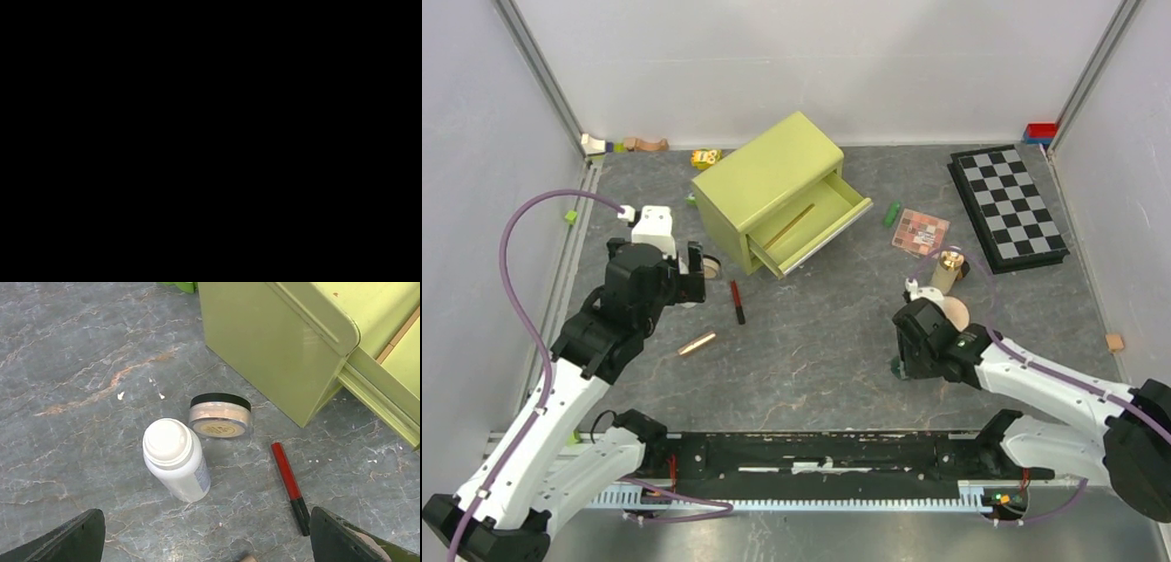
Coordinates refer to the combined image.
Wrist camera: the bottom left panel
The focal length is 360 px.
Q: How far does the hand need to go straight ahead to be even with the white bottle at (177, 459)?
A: approx. 7.8 cm
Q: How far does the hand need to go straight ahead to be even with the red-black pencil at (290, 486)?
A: approx. 13.8 cm
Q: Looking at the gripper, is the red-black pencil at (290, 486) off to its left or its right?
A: right
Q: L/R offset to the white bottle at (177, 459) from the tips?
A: left by 2.0 cm
